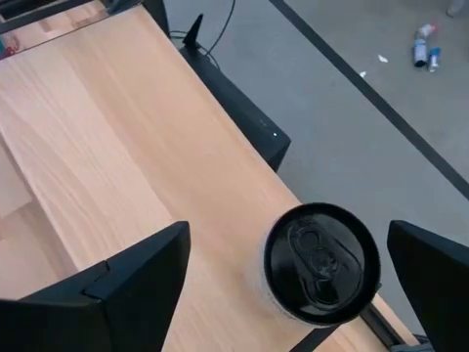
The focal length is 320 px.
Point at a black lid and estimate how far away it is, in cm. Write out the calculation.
Position in the image: (320, 255)
Edges: (321, 203), (321, 324)
Apparent size = 324 - 203 = 121 px
Real size: about 5.3 cm
Depth = focal length * real size / apparent size = 320 * 5.3 / 121 = 14.0 cm
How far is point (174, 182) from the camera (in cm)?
31.0
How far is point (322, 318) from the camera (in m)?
0.136
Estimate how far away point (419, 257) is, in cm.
8.9
